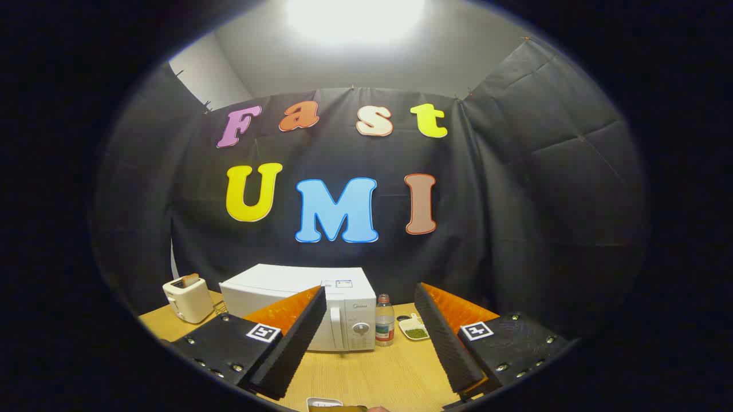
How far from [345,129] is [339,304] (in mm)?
811

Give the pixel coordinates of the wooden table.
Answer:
[371, 372]

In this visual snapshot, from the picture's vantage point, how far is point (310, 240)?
2.387ft

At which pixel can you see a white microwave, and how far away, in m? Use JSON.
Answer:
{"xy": [344, 309], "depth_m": 0.362}

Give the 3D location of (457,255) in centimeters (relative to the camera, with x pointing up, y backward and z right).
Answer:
(-21.7, -76.2, 38.7)

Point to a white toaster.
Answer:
(188, 298)

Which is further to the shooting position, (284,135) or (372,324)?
(284,135)

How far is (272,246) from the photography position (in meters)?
0.704

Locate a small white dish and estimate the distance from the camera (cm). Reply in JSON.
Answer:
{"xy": [414, 330], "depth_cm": 48.9}

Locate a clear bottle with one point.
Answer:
(385, 328)

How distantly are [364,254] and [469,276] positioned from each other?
19.35 inches

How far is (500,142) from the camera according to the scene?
23.80 inches

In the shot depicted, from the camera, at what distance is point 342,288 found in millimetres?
416

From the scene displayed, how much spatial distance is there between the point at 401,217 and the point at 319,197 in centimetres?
34.9

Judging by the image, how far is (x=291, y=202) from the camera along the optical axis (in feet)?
2.415

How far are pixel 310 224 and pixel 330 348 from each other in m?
0.539

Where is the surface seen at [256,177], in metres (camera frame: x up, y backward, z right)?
(0.192, -0.732, -0.529)

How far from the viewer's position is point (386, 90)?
2.837ft

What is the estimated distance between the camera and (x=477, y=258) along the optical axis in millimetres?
714

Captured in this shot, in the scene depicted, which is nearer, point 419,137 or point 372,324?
point 372,324

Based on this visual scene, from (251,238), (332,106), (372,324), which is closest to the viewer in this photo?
(372,324)

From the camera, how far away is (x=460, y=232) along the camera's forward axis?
2.507 feet
